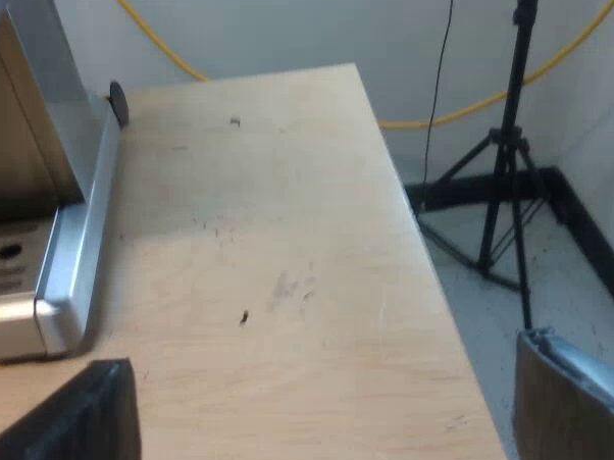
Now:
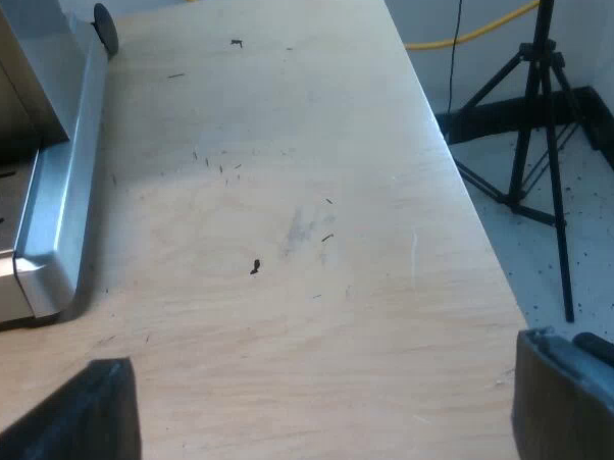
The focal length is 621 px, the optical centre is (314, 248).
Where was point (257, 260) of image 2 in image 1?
[245, 313]
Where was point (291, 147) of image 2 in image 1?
[279, 215]
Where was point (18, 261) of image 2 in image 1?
[38, 304]
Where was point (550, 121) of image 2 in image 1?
[514, 199]
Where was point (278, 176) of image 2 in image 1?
[267, 240]
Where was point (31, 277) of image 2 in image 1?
[47, 318]
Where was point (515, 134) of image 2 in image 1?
[485, 207]
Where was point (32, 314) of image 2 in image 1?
[45, 351]
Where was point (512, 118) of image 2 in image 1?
[483, 193]
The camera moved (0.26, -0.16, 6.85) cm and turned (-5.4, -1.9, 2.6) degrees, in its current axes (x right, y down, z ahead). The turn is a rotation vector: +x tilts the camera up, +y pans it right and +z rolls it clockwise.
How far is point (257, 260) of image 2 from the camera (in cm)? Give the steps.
Same point in image 1: (245, 313)
Lens distortion: small
Corrected for the turn = (245, 313) rotated by (5.4, 1.9, -2.6) degrees = (268, 257)
Shift in x = 268 - 257 = 11 px
Pixels from centre = 268 - 314 = -46 px
Depth = (focal length · move right - pixels from centre · move ahead) / shift = (621 · 0.26 - (-46) · 6.85) / 11 = (161.46 - (-315.1)) / 11 = 476.56 / 11 = 43.3 cm
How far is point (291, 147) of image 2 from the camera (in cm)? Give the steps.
Same point in image 1: (279, 215)
Lens distortion: small
Corrected for the turn = (279, 215) rotated by (5.4, 1.9, -2.6) degrees = (297, 157)
Shift in y = 157 - 147 = 10 px
Pixels from centre = 157 - 248 = -91 px
Depth = (focal length · move down - pixels from centre · move ahead) / shift = (621 · (-0.16) - (-91) · 6.85) / 10 = (-99.36 - (-623.35)) / 10 = 523.99 / 10 = 52.4 cm
